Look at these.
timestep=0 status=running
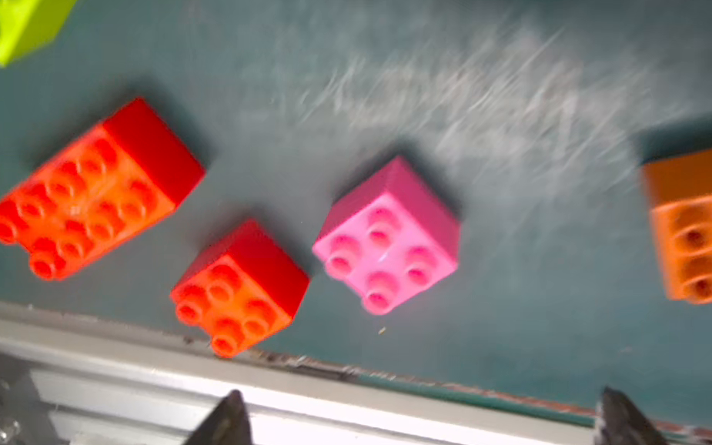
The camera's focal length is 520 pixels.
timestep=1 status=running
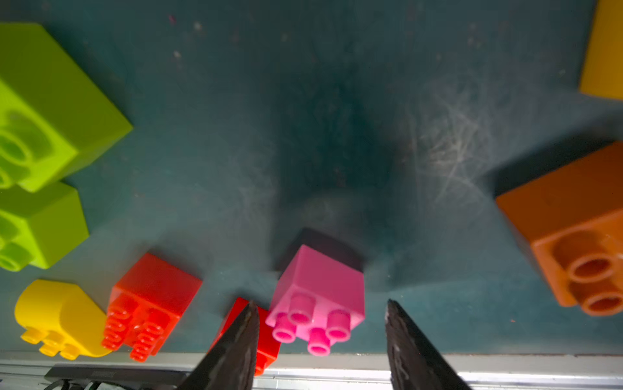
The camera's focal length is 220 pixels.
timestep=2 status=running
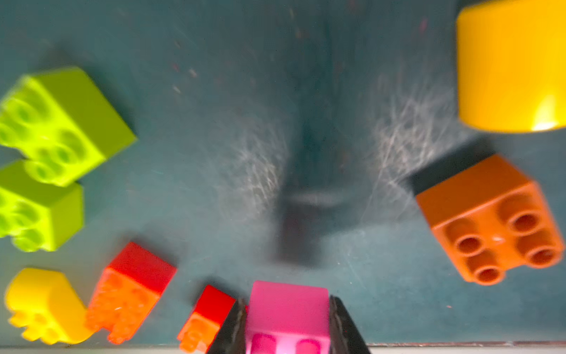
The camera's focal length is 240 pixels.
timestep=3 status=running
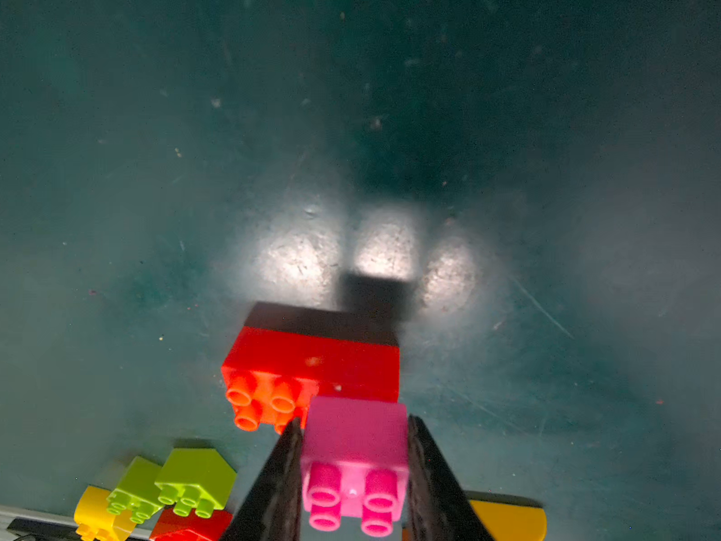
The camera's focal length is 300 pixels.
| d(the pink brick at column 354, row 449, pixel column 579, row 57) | 105 millimetres. |
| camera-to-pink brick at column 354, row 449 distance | 87 millimetres. |
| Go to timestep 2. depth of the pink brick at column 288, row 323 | 85 millimetres. |
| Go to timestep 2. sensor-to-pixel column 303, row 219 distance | 115 millimetres. |
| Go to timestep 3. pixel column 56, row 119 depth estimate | 86 millimetres. |
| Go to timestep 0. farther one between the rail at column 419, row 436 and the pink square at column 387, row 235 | The rail. |
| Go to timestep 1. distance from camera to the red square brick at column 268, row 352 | 110 millimetres. |
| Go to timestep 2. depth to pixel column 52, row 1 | 85 millimetres. |
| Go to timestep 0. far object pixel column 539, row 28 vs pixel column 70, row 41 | Pixel column 70, row 41. |
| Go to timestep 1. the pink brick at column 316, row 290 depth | 80 millimetres. |
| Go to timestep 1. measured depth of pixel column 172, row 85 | 66 millimetres. |
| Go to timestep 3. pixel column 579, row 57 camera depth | 68 millimetres. |
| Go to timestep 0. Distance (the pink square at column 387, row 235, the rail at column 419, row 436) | 119 millimetres. |
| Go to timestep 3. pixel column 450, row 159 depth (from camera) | 83 millimetres. |
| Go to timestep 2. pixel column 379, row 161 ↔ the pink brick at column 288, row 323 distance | 67 millimetres. |
